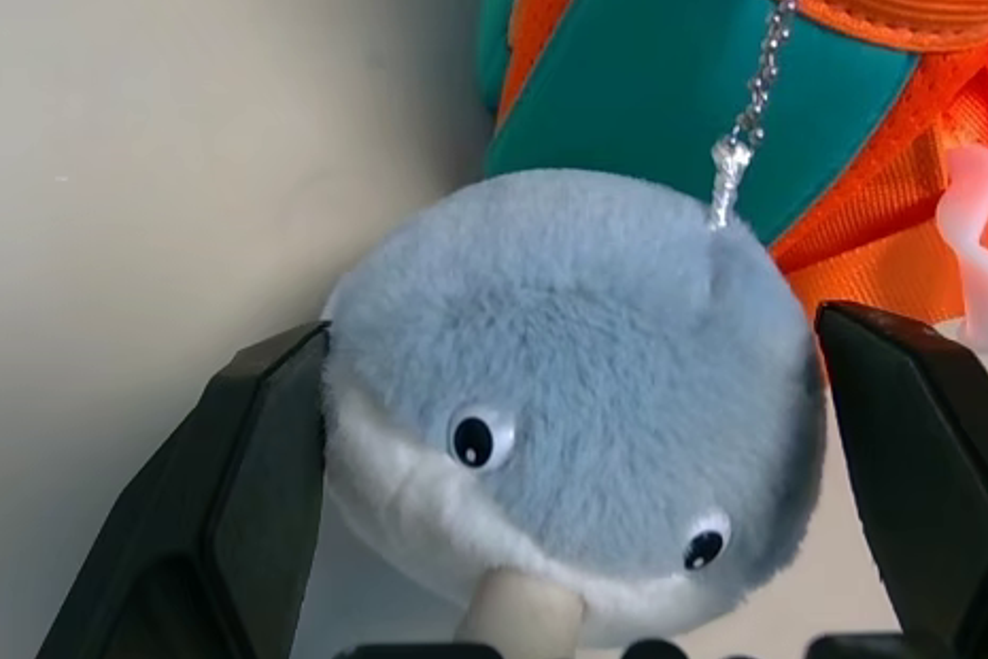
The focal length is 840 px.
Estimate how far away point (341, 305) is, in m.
0.119
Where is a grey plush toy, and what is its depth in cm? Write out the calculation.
Location: (576, 396)
Edges: (327, 460), (816, 358)
Apparent size = √((816 - 327)² + (460 - 358)²) = 500 px
Physical size ≈ 6.7 cm
Distance = focal length · physical size / apparent size = 840 · 6.7 / 500 = 11.3 cm
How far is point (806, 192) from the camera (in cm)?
14.4
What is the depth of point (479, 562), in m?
0.104
